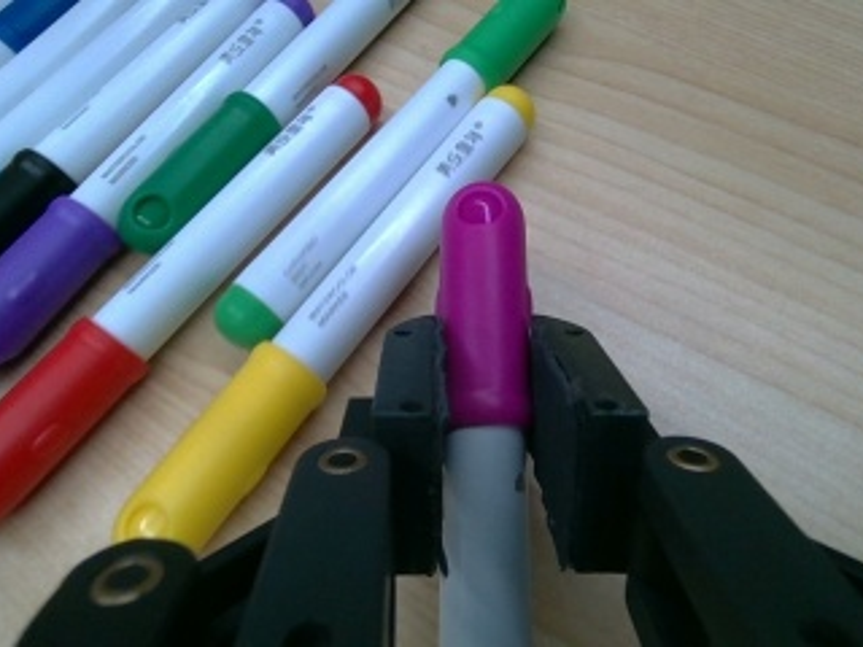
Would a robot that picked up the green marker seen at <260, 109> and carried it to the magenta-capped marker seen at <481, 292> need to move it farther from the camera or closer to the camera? closer
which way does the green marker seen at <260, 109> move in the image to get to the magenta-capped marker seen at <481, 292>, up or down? down
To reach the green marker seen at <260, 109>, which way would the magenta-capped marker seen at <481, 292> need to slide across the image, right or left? left
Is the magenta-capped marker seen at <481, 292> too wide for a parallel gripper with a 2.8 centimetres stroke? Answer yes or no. no
